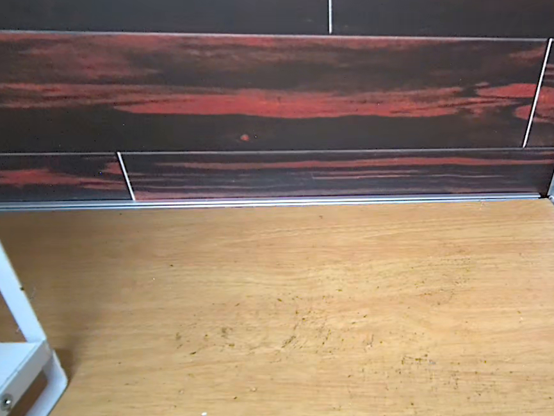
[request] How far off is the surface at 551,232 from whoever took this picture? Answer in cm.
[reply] around 37.7 centimetres
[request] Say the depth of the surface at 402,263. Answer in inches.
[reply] around 14.0 inches
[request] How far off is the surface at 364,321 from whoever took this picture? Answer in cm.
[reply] around 30.3 centimetres
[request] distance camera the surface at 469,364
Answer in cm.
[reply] around 25.7 centimetres
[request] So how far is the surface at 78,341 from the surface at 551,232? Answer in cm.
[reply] around 40.8 centimetres
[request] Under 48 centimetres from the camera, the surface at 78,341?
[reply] yes
